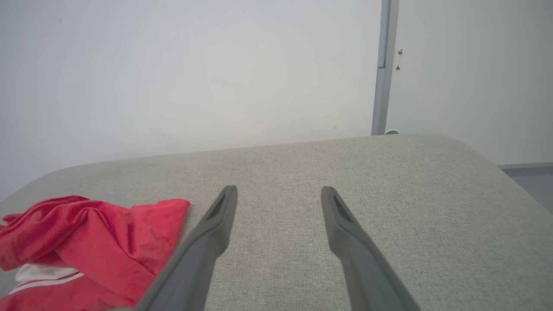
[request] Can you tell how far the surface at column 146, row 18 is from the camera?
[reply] About 49.9 cm.
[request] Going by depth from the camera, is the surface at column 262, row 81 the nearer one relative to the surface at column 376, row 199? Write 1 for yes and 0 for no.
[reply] 0
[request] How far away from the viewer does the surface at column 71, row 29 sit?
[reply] About 52.1 cm.
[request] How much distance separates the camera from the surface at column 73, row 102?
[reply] About 62.5 cm.
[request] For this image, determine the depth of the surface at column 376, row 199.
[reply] About 27.9 cm.
